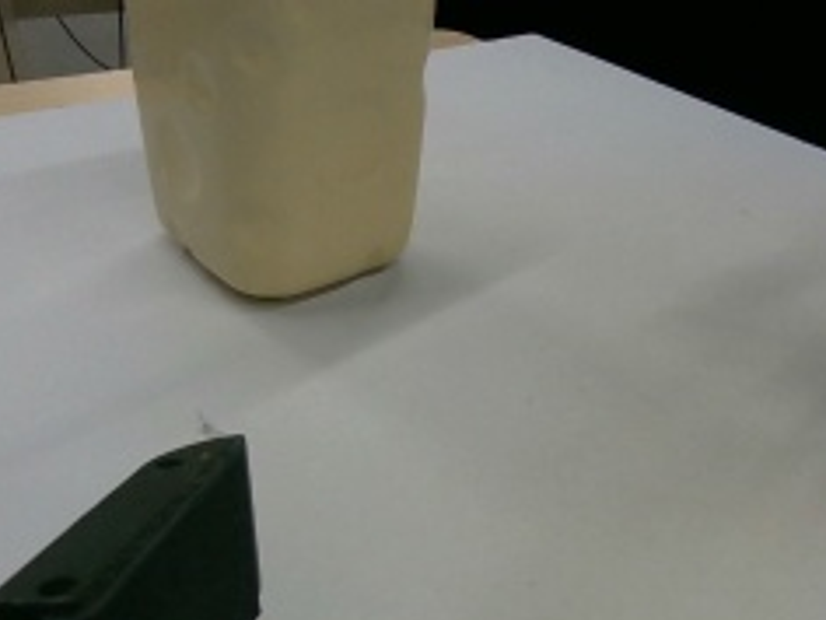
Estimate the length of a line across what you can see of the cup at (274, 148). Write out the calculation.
Real size ≈ 9.9 cm
Edge pixels: (145, 148), (418, 148)
Size in pixels = 418 − 145 = 273 px
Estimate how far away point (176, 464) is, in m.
0.086
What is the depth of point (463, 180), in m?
0.402
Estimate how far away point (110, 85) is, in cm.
47.0
